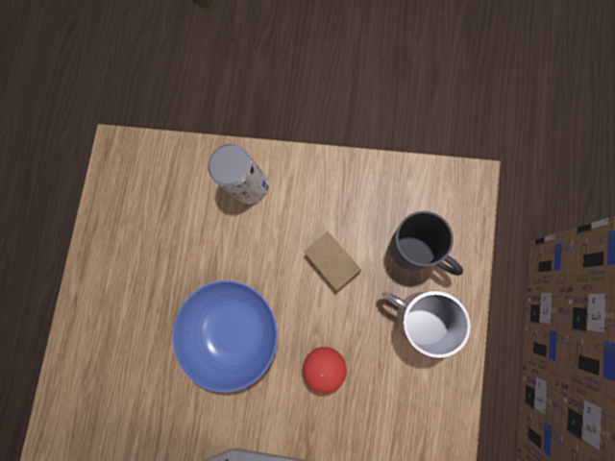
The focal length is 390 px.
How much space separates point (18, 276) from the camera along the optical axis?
1.561 meters

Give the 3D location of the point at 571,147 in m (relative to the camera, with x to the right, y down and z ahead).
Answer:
(0.927, -0.292, 1.364)

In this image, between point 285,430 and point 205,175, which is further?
point 205,175

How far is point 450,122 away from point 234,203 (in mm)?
1052

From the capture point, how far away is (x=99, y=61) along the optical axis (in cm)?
167.1

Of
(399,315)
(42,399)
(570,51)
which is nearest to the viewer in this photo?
(399,315)

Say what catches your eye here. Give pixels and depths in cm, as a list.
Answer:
- mug (431, 322): 61.2 cm
- box (332, 260): 62.0 cm
- bowl (225, 336): 65.0 cm

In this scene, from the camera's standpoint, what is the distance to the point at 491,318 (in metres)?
1.310

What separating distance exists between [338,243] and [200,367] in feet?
0.979

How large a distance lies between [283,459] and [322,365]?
6.75 inches

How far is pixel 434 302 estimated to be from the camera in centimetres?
61.6

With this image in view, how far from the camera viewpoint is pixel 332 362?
1.871ft

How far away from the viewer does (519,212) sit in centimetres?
135.2

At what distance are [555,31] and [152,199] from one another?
156.1 cm

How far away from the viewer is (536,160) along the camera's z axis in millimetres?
1372

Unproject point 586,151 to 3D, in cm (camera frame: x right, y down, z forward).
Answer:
(97.5, -27.7, 135.5)

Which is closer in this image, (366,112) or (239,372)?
(239,372)

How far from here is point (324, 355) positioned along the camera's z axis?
1.890 feet
